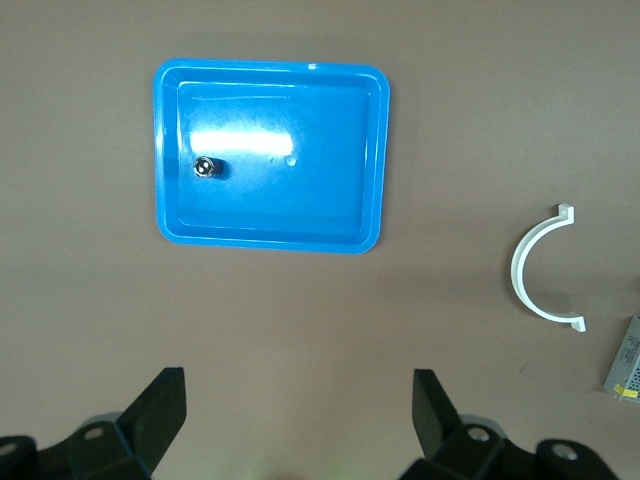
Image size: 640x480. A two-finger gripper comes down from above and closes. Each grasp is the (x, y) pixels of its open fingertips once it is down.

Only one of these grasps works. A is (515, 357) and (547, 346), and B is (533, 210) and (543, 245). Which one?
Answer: B

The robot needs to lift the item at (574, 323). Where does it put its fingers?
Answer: [[502, 279], [524, 275]]

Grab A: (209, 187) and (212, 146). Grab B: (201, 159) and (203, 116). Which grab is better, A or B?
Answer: A

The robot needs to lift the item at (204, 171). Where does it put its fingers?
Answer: [[209, 150], [210, 184]]

